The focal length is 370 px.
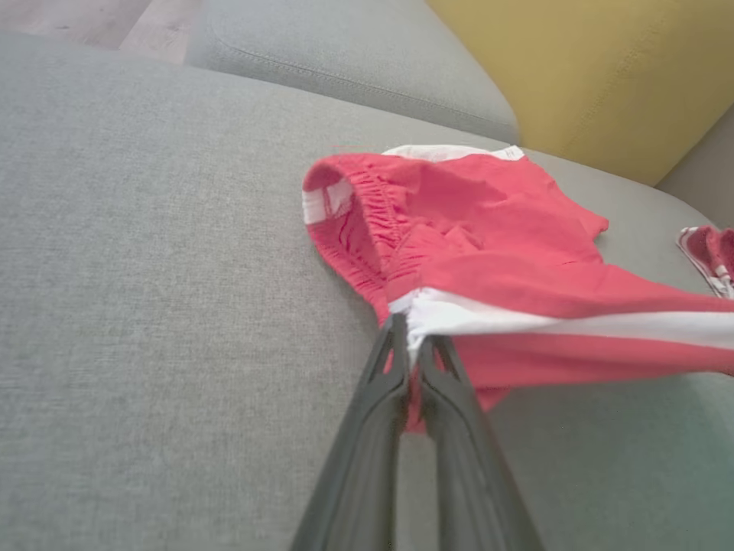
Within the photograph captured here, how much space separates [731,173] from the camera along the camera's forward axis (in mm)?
627

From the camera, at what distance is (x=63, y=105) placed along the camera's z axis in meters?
0.274

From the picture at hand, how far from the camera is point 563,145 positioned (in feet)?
2.170

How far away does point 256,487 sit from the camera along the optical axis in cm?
15.5

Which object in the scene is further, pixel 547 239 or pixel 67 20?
pixel 67 20

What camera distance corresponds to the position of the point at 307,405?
17.9cm

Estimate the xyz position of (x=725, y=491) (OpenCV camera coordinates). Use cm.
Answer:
(24.8, 15.1, 21.6)

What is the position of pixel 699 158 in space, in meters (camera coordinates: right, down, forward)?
(0.676, -0.243, 0.680)

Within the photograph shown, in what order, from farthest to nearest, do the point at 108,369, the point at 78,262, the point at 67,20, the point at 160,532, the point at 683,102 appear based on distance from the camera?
the point at 67,20
the point at 683,102
the point at 78,262
the point at 108,369
the point at 160,532

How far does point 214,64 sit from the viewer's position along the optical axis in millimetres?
533

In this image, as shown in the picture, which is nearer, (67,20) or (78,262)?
(78,262)

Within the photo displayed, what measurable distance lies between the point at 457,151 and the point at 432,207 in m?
0.128

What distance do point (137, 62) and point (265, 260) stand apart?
26.6cm

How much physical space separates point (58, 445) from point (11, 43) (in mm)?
355

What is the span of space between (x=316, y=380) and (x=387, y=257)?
7.1 centimetres

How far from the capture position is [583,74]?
607 mm

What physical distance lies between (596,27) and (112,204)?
74.2 centimetres

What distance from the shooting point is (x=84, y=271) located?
19.2 cm

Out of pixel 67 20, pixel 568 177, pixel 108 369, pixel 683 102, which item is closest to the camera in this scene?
pixel 108 369

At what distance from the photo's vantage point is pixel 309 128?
338 millimetres

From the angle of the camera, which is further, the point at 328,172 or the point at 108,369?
the point at 328,172

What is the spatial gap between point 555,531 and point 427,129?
384mm

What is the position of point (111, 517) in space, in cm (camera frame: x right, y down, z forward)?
(-9.3, 8.8, 13.9)
